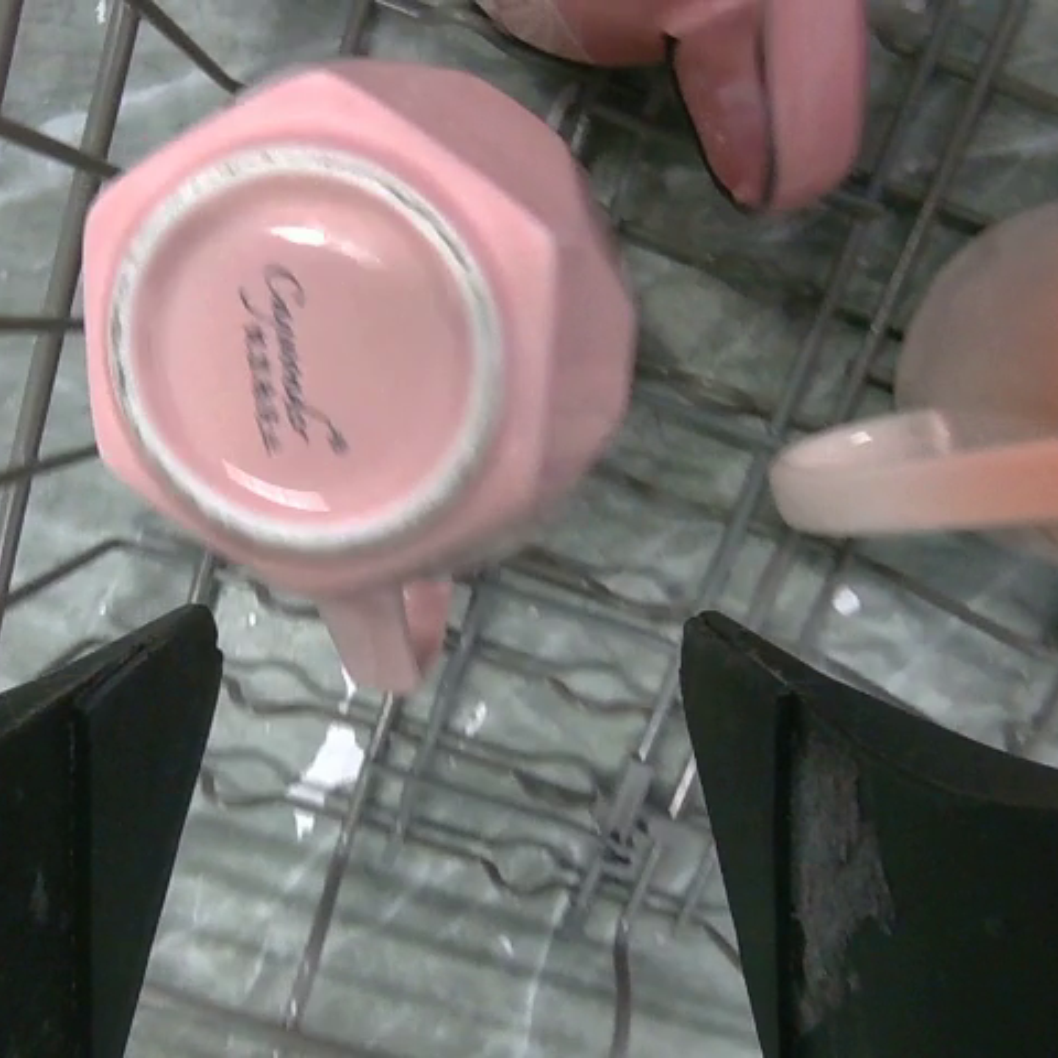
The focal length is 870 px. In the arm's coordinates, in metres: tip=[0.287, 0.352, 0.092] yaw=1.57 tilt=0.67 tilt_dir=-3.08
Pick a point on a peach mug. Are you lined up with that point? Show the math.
Peach mug: pixel (1026, 435)
Spot straight below the gripper: (485, 522)
Gap right in the image ≈ 0.102 m
Gap up in the image ≈ 0.031 m
Image right, in the arm's axes = (cos(yaw), sin(yaw)) = (cos(1.57), sin(1.57)) = (0.001, 1.000)
Image up, in the arm's axes = (-sin(yaw), cos(yaw)) = (-1.000, 0.001)
Move = gap right * image right + gap up * image up = 0.102 * (0.001, 1.000) + 0.031 * (-1.000, 0.001) = (-0.031, 0.102) m
New position = tip + move = (0.287, 0.352) + (-0.031, 0.102) = (0.256, 0.454) m
Distance to move = sqrt((-0.031)^2 + 0.102^2) = 0.107 m
Lined up (within 0.02 m)? 0.107 >= 0.02, so no
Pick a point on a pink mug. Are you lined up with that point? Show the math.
Pink mug: pixel (360, 303)
Spot straight below the gripper: (485, 522)
Gap right in the image ≈ -0.009 m
Gap up in the image ≈ 0.052 m
Image right, in the arm's axes = (cos(yaw), sin(yaw)) = (cos(1.57), sin(1.57)) = (0.001, 1.000)
Image up, in the arm's axes = (-sin(yaw), cos(yaw)) = (-1.000, 0.001)
Move = gap right * image right + gap up * image up = -0.009 * (0.001, 1.000) + 0.052 * (-1.000, 0.001) = (-0.052, -0.009) m
New position = tip + move = (0.287, 0.352) + (-0.052, -0.009) = (0.235, 0.343) m
Distance to move = sqrt((-0.052)^2 + (-0.009)^2) = 0.053 m
Lined up (within 0.02 m)? 0.053 >= 0.02, so no
